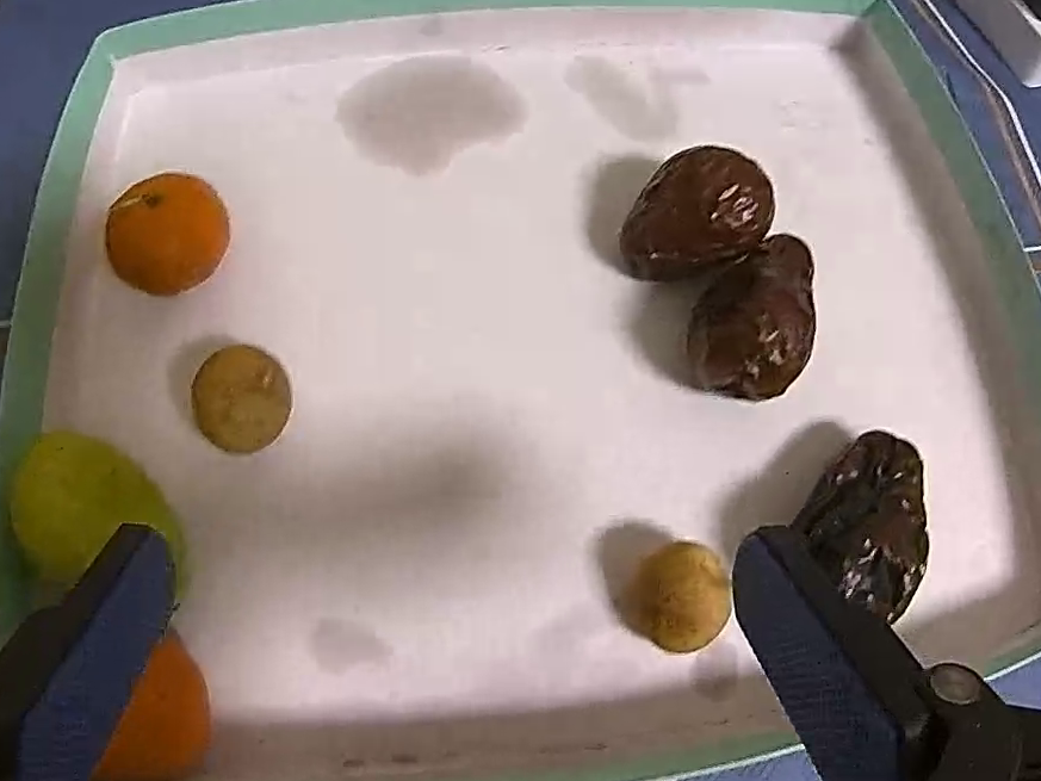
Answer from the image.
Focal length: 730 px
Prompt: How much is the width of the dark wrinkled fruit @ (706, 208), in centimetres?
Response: 3.1 cm

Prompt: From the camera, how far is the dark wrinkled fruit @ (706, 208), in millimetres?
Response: 180 mm

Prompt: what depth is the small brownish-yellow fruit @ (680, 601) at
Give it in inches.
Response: 5.8 in

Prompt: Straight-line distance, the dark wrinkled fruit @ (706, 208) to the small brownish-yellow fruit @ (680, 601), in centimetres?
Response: 9.8 cm

